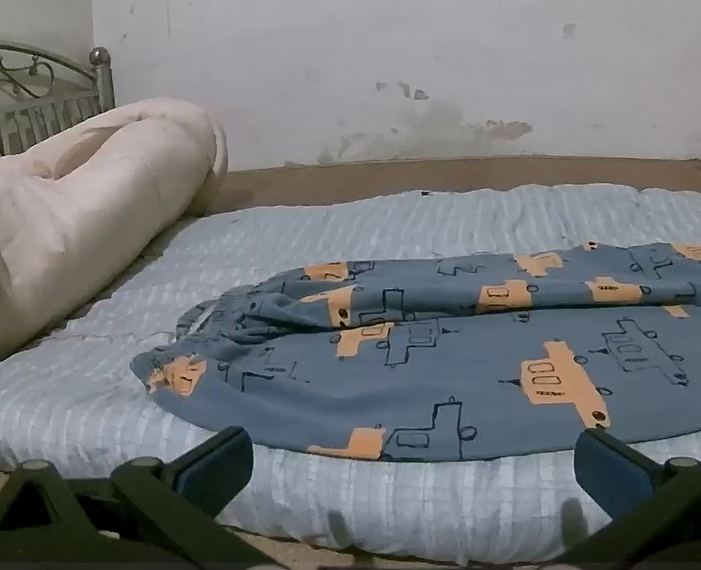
closer to camera (the spot at pixel x=693, y=509 vs the rolled cream duvet located at x=1, y=233) ... The spot at pixel x=693, y=509.
the spot at pixel x=371, y=184 depth value ... 122.7 cm.
the spot at pixel x=649, y=113 camera distance ... 131.0 cm.
depth diff the spot at pixel x=666, y=96 - the spot at pixel x=189, y=370 ... 96.8 cm.
lens-to-spot at pixel x=676, y=166 distance ... 118.1 cm.
true distance the rolled cream duvet located at x=1, y=233 to the spot at pixel x=371, y=184 ... 91.7 cm.
Distance (the spot at pixel x=505, y=186, the spot at pixel x=693, y=509) ... 107.9 cm.
sensor-to-spot at pixel x=505, y=186 distance ... 107.3 cm.
